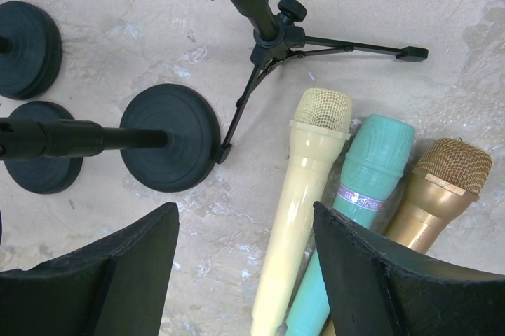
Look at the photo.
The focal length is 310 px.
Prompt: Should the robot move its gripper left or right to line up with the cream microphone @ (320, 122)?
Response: Right

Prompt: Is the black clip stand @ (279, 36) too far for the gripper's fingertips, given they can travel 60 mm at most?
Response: Yes

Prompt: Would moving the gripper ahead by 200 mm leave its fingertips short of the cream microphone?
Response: No

